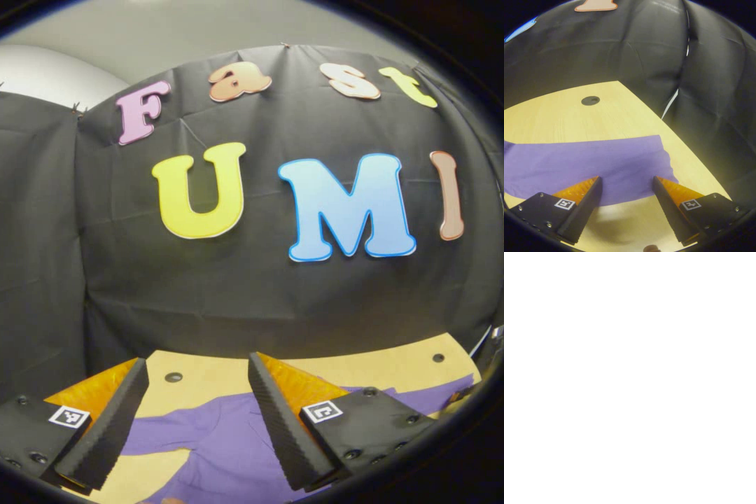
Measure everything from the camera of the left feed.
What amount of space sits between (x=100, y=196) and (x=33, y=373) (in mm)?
1009

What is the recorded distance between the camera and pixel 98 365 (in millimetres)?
897

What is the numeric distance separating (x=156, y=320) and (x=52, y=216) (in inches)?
31.51

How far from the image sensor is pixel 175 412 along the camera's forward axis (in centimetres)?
42.5

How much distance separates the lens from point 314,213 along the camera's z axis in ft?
2.169

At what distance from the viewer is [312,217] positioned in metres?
0.663

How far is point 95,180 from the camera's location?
0.837 m

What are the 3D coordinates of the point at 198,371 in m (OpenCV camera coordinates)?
(-0.155, 0.458, 0.642)

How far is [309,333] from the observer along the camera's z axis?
0.696 m

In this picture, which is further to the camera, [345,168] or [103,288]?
[103,288]

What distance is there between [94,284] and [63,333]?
332 mm

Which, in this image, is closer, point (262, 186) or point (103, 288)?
point (262, 186)

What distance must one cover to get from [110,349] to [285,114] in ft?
4.689

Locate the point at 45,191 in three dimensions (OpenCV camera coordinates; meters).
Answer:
(-1.001, -0.370, 0.730)

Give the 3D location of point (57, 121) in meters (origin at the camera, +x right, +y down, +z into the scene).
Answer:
(-1.107, -0.967, 0.753)

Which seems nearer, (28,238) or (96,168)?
(28,238)

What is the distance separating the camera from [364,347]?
674 millimetres

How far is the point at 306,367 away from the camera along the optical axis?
651 millimetres

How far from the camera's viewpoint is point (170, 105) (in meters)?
0.743

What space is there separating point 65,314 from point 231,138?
3.799 feet

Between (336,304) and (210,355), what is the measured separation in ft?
1.647
